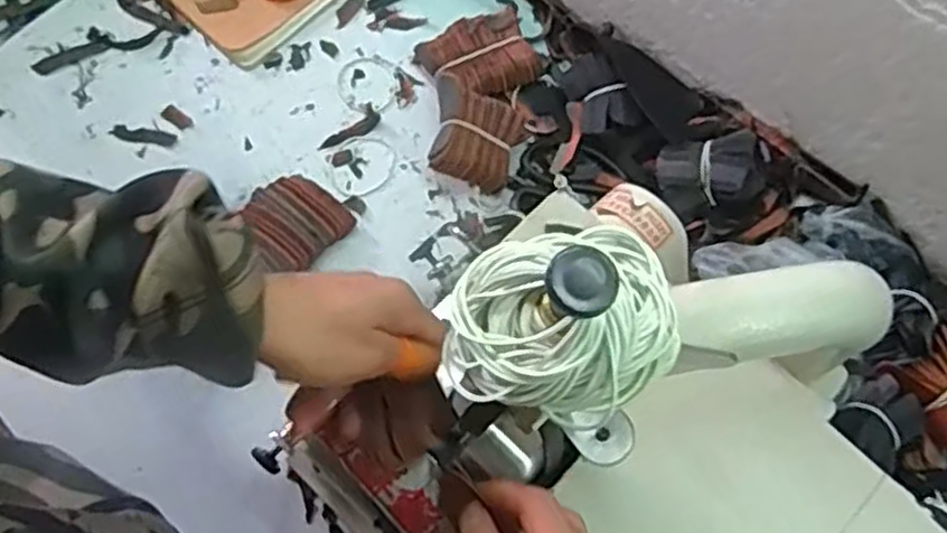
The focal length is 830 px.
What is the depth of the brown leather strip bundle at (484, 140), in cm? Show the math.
Endpoints: (437, 94), (528, 136)
Physical span ≈ 7.9 cm
Apparent span = √((528 − 437)² + (136 − 94)²) = 100 px
Distance = focal length × physical span ÷ apparent span = 830 × 7.9 ÷ 100 = 65.6 cm
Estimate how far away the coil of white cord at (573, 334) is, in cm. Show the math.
Endpoints: (437, 313), (677, 313)
Physical span ≈ 8.6 cm
Apparent span = 677 − 437 = 240 px
Distance = focal length × physical span ÷ apparent span = 830 × 8.6 ÷ 240 = 29.7 cm
